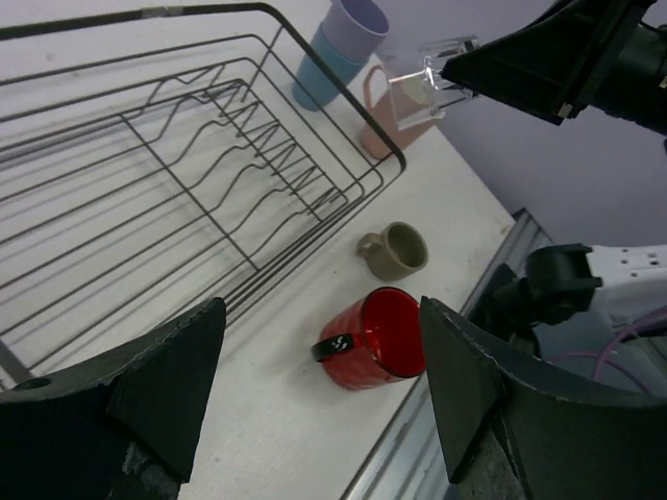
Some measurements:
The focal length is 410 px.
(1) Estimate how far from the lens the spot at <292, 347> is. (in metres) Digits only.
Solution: 0.414
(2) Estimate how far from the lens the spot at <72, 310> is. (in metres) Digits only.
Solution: 0.322
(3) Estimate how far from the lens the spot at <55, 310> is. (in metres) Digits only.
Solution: 0.316
